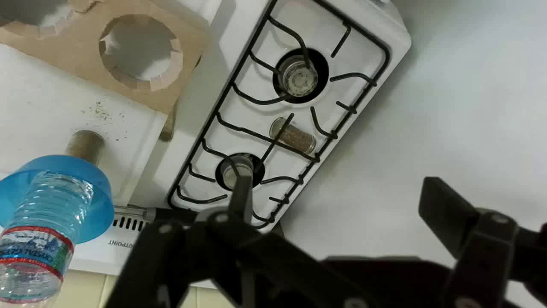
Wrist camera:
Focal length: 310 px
quick q: the spice bottle at x=294, y=136 under 70 cm from the cam? True or false?
Answer:
true
distance the spice bottle at x=294, y=136 and the point at x=120, y=39
Answer:
31.1 cm
Is the point at x=239, y=238 nearer the camera than the point at x=241, y=172 is? True or false?
Answer:
true
Okay, how far behind the point at x=53, y=37 does the point at x=93, y=267 sit?
Answer:
28.2 cm
Estimate the distance that separates the point at x=239, y=238 and the point at x=159, y=61.
Answer:
37.9 cm
